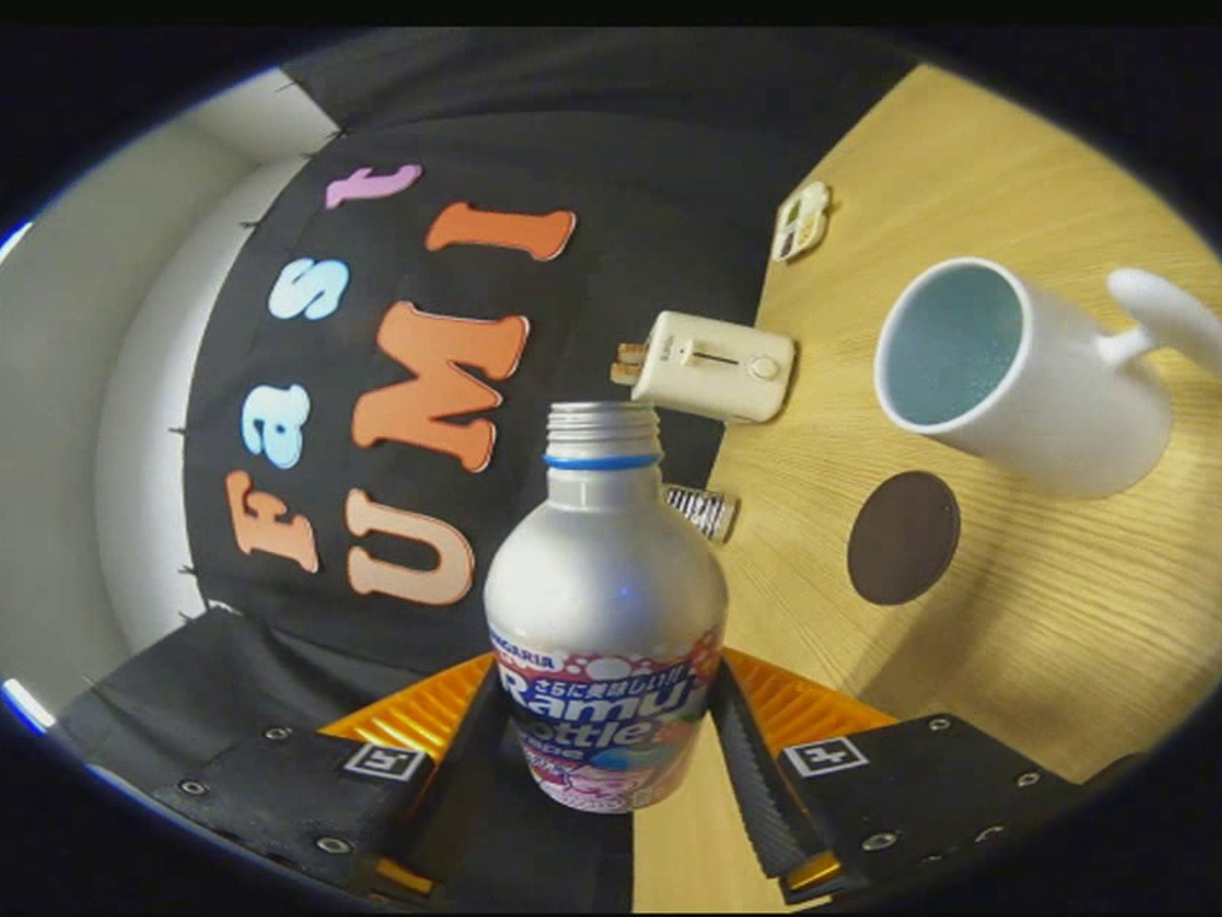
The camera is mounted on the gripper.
A gripper closing on the capless bottle needs an opening of about 0.058 m.
The capless bottle sits 0.098 m from the camera.
